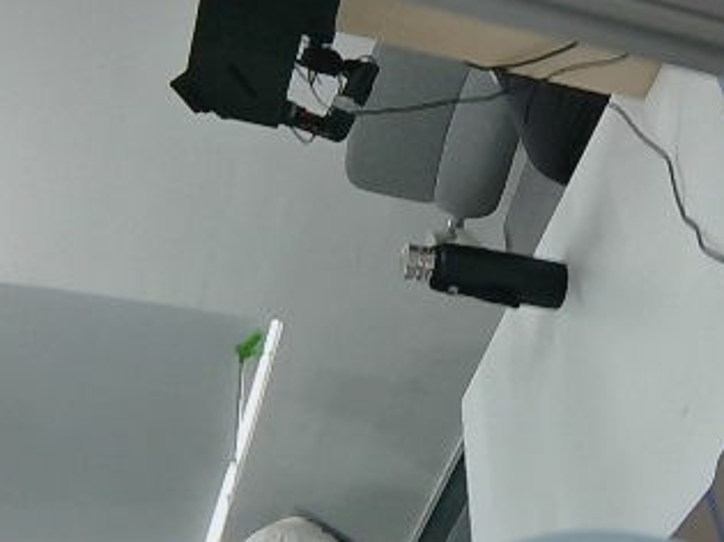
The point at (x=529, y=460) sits 148 cm from the camera.
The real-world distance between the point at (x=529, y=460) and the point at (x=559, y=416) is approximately 11 cm.
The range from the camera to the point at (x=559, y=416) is 140 cm.
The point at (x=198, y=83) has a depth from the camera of 128 cm.
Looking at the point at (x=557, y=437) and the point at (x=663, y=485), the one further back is the point at (x=557, y=437).
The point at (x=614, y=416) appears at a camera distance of 123 cm.
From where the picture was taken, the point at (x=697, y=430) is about 104 cm away.
